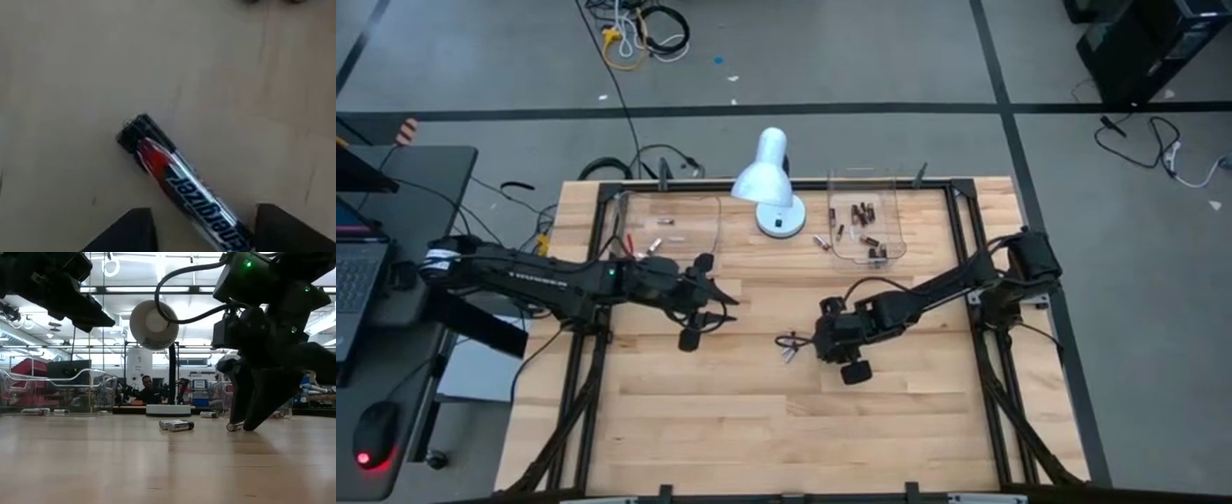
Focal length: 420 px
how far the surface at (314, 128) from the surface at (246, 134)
17 mm

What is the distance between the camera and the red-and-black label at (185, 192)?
94 mm

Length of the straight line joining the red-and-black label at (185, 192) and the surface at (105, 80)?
32 mm

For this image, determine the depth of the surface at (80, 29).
97 mm

